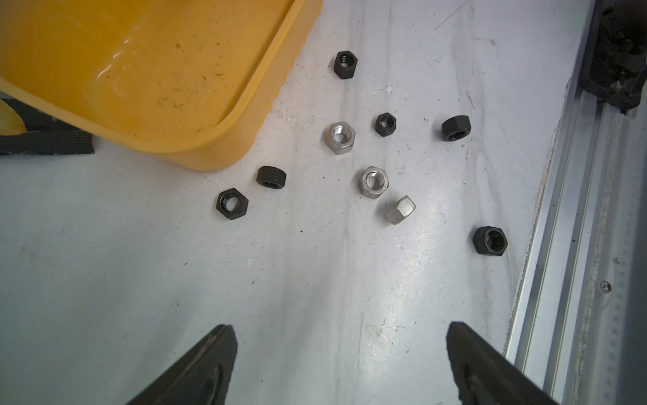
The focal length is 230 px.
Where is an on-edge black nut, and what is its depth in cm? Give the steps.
Pixel: (270, 178)
Endpoints: (257, 173), (285, 181)
Size in the image = sqrt((285 - 257)**2 + (181 - 173)**2) = 29 px
True size ~ 2.2 cm
Depth = focal length * true size / size in the image = 230 * 2.2 / 29 = 17.4 cm
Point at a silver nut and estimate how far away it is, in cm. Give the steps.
Pixel: (374, 180)
Endpoints: (362, 193), (384, 171)
Size in the image = sqrt((384 - 362)**2 + (193 - 171)**2) = 31 px
True size ~ 2.8 cm
Depth = focal length * true size / size in the image = 230 * 2.8 / 31 = 20.8 cm
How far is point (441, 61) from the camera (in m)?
0.245
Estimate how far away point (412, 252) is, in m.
0.201
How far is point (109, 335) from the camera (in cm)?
15.9
